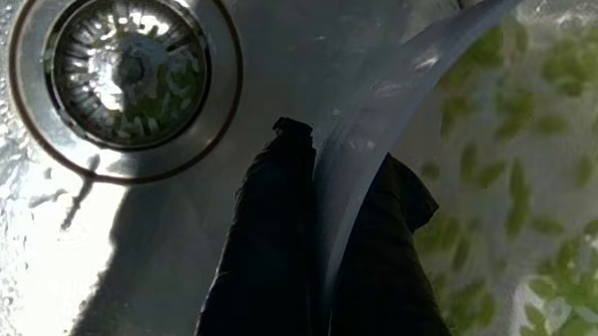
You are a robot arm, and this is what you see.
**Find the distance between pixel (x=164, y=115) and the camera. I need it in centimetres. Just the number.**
34.8

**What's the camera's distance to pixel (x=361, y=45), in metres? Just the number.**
0.365

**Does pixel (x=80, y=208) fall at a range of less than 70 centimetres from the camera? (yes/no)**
yes

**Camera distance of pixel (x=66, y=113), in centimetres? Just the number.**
33.9

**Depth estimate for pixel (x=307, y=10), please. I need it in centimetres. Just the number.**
35.6

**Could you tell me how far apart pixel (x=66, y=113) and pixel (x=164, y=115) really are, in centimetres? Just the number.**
5.2

